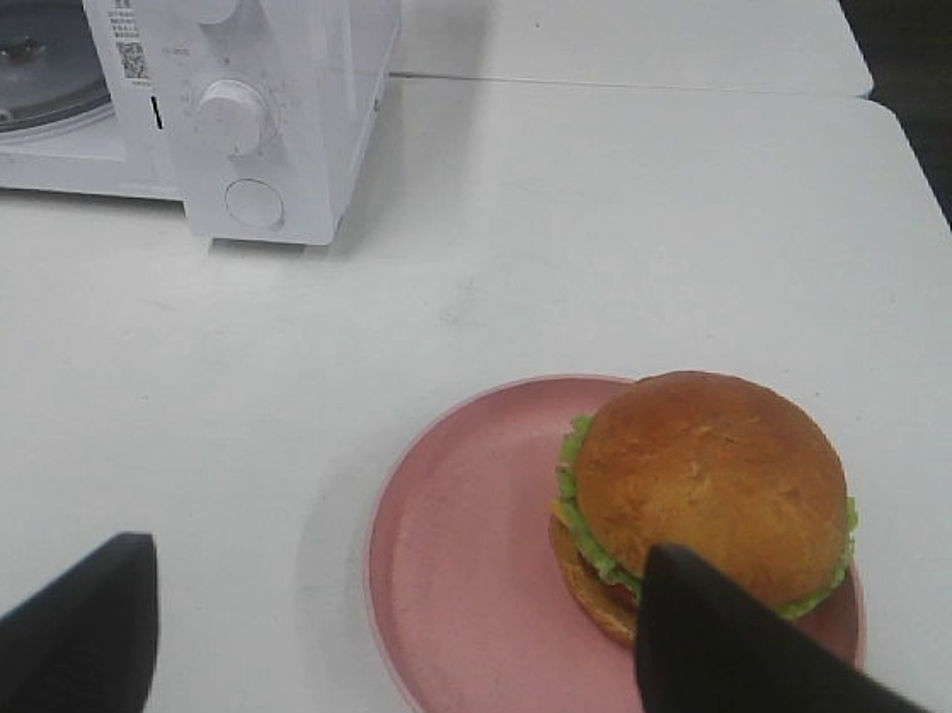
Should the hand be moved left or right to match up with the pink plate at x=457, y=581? right
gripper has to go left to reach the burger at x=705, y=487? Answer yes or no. no
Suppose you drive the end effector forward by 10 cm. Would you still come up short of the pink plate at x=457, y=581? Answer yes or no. yes
